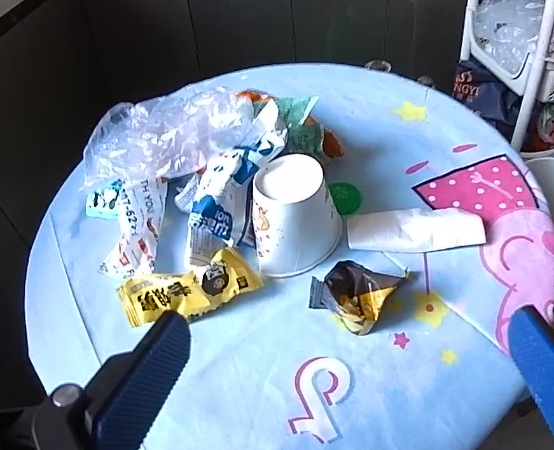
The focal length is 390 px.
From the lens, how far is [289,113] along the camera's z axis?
357 millimetres

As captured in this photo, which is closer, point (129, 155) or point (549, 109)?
point (129, 155)

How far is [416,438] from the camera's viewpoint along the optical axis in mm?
221

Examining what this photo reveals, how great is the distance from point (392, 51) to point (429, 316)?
113.6 cm

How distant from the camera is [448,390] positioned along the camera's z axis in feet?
0.777

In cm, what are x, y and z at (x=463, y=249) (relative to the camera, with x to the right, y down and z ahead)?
(16.1, 2.3, 31.2)

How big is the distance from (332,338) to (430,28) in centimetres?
121.0

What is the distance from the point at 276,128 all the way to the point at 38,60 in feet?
2.540

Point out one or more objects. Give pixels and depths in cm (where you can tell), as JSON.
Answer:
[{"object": "dark crumpled wrapper", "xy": [357, 293], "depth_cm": 26.7}, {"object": "white napkin", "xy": [418, 230], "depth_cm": 31.8}, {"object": "clear plastic bag", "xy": [160, 136]}, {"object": "yellow wrapper", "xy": [189, 286], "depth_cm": 29.4}, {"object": "overturned paper cup", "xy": [294, 216], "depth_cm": 27.8}, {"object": "round worktop", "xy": [383, 400], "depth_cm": 24.3}]

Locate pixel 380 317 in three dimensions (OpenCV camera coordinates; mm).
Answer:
(77, 72, 287)

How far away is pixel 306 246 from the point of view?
1.003 ft

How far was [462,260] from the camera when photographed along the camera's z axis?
30.5cm

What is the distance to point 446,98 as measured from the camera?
462 mm

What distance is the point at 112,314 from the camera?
322 millimetres

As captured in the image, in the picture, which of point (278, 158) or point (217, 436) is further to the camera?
point (278, 158)

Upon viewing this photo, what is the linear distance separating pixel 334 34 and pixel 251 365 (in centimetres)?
110.9

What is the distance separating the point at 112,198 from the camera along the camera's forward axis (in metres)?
0.414

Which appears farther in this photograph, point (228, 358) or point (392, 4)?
point (392, 4)
